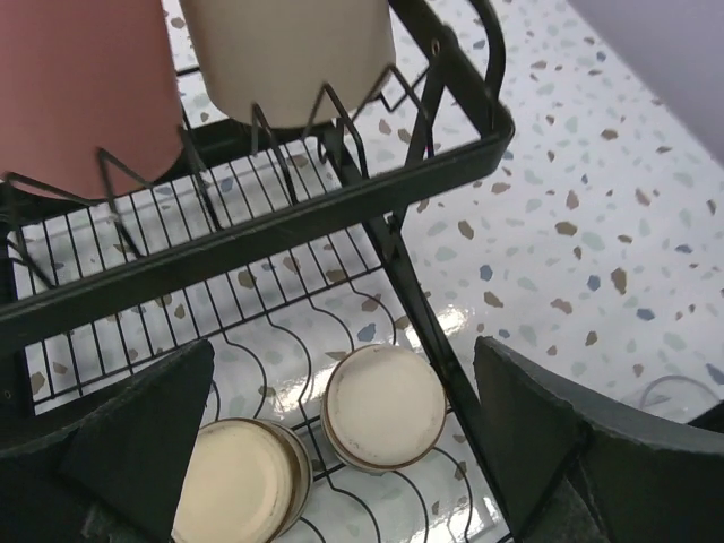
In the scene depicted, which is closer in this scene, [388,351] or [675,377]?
[388,351]

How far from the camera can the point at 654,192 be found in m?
0.443

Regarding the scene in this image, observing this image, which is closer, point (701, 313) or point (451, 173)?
point (451, 173)

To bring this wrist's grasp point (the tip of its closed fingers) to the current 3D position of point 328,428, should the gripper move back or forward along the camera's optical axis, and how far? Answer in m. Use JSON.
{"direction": "forward", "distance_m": 0.088}

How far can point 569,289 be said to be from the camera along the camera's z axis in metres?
0.395

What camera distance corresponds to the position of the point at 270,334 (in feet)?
1.186

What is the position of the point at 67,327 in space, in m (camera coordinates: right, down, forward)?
(-0.082, 0.014, 0.119)

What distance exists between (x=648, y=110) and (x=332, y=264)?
0.400 meters

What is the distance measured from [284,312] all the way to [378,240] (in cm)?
9.9

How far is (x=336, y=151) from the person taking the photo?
1.201 ft

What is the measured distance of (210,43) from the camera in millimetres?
158

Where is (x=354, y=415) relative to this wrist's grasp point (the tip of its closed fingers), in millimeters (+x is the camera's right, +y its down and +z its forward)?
(0, 50, 86)

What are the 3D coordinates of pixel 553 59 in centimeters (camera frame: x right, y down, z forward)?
(21.5, -25.1, 50.9)

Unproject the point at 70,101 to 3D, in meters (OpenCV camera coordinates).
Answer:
(-0.095, -0.055, 0.139)

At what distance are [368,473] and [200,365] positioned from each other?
0.228 m

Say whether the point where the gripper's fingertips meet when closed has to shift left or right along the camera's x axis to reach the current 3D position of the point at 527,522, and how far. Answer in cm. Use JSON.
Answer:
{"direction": "right", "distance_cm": 4.6}

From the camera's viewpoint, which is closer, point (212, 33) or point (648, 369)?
point (212, 33)

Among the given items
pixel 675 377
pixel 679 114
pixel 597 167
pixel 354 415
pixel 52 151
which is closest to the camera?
pixel 52 151

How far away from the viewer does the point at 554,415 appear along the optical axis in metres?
0.088

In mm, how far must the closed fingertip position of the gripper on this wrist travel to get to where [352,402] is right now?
99

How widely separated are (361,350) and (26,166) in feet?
0.564

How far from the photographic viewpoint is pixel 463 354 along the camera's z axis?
365 mm

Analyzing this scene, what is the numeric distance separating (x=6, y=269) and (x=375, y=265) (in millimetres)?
289

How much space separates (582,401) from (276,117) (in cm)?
14.5

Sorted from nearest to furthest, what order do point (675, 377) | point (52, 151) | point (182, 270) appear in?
1. point (182, 270)
2. point (52, 151)
3. point (675, 377)

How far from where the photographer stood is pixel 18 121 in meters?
0.139

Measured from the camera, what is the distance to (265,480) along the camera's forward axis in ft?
0.721
